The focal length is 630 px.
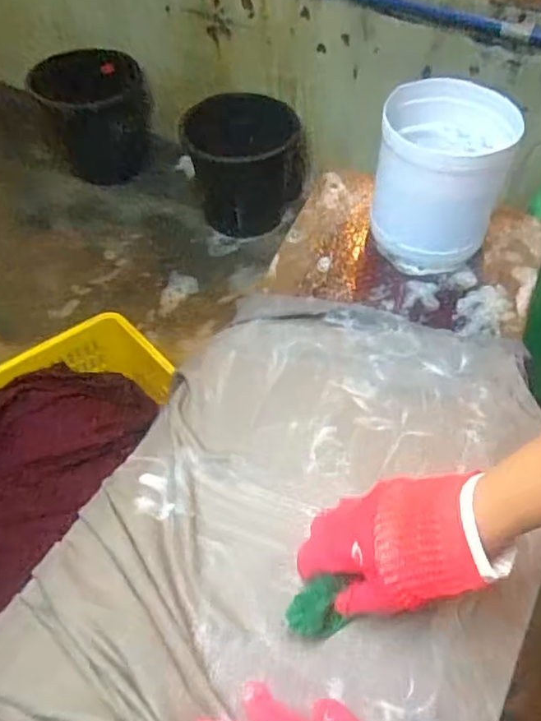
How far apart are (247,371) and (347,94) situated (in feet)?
3.881

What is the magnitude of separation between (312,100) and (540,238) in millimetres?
996

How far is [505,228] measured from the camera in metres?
0.855

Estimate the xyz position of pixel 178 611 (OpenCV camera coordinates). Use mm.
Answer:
(-80, 218, 541)

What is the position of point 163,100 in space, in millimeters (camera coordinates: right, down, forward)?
(-309, -750, 1891)

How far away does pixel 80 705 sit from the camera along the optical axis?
48.5cm

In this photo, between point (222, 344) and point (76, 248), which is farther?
point (76, 248)

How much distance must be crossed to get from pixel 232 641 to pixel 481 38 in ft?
4.393

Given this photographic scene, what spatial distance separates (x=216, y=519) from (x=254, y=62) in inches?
56.49

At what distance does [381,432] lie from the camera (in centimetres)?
66.4

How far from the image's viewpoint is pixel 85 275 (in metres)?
1.728

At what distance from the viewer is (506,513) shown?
0.433 meters

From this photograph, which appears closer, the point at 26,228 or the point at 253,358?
the point at 253,358

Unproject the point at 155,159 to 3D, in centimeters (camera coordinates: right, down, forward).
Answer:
(-34.6, -60.7, 196.5)

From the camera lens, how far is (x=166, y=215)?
73.38 inches

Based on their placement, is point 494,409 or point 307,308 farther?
point 307,308

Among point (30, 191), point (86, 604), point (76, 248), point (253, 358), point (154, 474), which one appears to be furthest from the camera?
point (30, 191)

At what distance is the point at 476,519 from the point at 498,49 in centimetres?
126.2

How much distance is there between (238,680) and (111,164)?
1.732m

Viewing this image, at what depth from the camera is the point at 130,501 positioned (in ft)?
1.983

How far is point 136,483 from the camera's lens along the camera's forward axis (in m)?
0.626

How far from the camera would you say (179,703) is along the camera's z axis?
19.07 inches

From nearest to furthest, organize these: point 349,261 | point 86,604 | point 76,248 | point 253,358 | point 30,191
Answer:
point 86,604
point 253,358
point 349,261
point 76,248
point 30,191
